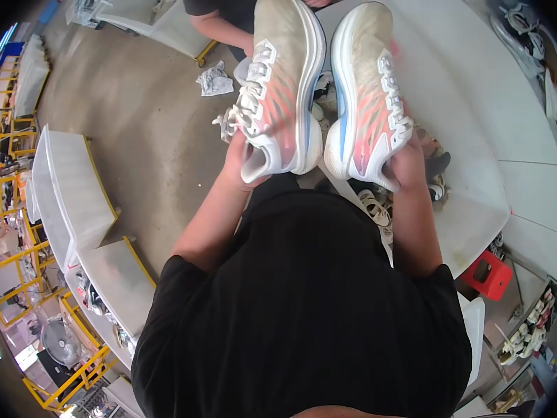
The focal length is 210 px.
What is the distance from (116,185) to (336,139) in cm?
252.2

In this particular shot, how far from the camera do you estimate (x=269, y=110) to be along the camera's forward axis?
0.22 meters

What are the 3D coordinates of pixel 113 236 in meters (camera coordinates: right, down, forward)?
(-1.989, 0.314, 1.983)

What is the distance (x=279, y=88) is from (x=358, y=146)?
0.12 metres

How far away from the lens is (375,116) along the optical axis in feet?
0.69

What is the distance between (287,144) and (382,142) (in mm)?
116

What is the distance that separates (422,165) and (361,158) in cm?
10.0

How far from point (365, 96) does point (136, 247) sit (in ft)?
8.14

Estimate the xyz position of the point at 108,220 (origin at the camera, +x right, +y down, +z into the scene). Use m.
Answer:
(-1.824, 0.104, 1.756)

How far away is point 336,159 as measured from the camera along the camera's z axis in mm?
274

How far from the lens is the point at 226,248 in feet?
1.10

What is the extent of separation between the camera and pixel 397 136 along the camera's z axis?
0.690 feet

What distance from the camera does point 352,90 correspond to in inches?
8.19

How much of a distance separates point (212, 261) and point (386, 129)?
317 mm

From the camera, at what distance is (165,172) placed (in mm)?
1697

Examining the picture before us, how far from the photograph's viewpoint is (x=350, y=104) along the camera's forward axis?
0.737 feet

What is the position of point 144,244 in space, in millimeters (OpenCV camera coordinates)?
(-1419, 367, 1921)

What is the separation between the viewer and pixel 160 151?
5.524ft
